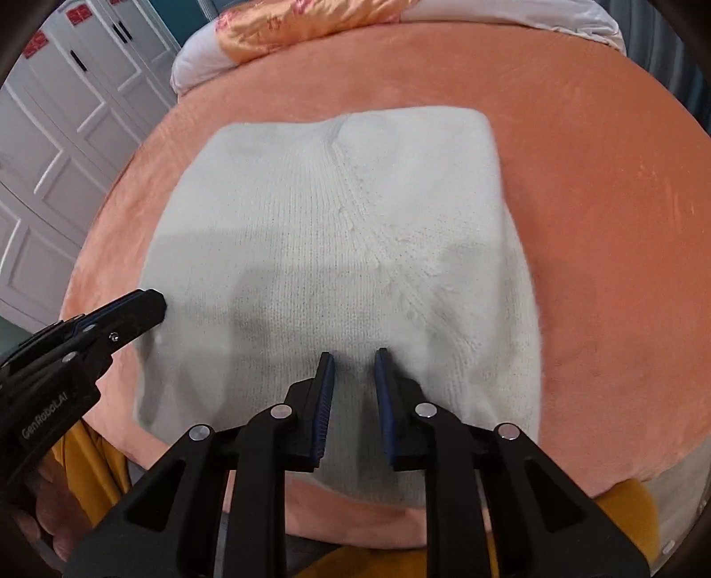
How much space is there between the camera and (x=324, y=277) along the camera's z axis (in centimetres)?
12.7

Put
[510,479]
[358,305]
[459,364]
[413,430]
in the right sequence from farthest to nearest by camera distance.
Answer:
[358,305] → [459,364] → [413,430] → [510,479]

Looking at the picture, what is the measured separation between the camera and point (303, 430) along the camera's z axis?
0.233ft

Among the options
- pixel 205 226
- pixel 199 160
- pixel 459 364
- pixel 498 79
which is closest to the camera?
pixel 459 364

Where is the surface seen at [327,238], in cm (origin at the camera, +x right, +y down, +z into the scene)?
(-1.4, -2.5, 13.3)

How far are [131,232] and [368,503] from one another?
1.573ft

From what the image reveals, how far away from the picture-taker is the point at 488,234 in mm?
110

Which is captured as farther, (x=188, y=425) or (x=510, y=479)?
(x=188, y=425)

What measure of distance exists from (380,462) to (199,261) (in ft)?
0.461

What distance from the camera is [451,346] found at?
10.1cm

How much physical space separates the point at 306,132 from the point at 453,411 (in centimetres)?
20.5

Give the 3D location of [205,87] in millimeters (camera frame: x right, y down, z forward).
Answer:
(-534, -721, 661)

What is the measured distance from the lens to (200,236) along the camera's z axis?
146 mm

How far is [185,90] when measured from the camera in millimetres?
721

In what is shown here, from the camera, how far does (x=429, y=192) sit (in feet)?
0.422

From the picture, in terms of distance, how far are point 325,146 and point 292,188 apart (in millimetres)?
42

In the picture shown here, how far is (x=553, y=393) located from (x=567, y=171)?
0.596ft

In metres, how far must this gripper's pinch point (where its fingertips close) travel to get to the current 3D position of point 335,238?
0.063

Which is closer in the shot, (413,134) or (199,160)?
(413,134)

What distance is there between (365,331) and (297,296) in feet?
0.117

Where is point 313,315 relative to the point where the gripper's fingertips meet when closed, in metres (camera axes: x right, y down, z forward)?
(-0.020, -0.025, -0.007)

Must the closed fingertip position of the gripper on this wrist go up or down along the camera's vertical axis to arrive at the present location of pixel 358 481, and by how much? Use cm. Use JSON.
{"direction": "down", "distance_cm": 4.8}

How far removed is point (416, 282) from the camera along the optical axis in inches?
4.53

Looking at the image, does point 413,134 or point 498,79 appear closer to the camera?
point 413,134

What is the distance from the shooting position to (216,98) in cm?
51.5

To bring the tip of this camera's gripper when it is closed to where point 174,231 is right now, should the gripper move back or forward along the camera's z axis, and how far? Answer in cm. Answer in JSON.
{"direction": "forward", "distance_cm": 2.2}

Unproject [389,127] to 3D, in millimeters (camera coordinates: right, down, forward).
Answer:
(23, -108, 159)
